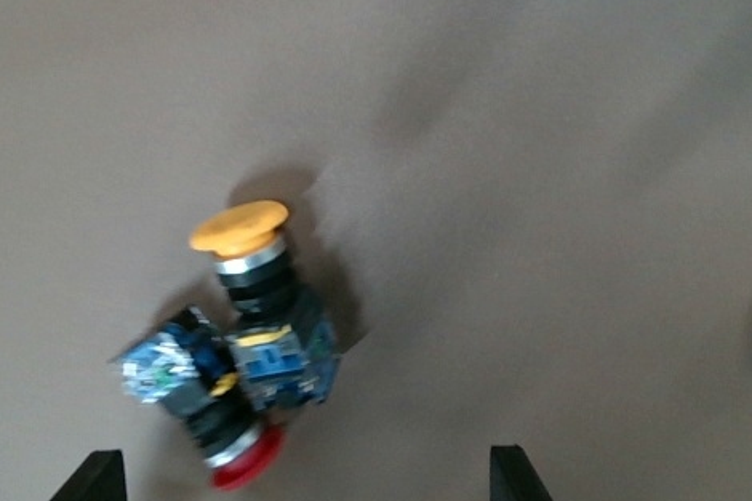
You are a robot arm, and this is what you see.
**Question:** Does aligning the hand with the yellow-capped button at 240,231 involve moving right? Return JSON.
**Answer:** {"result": false}

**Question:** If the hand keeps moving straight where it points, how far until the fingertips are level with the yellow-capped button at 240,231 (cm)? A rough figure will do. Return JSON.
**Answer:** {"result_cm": 7}

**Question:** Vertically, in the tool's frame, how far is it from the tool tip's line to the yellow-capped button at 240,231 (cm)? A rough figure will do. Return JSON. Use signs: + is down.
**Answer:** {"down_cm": -5}

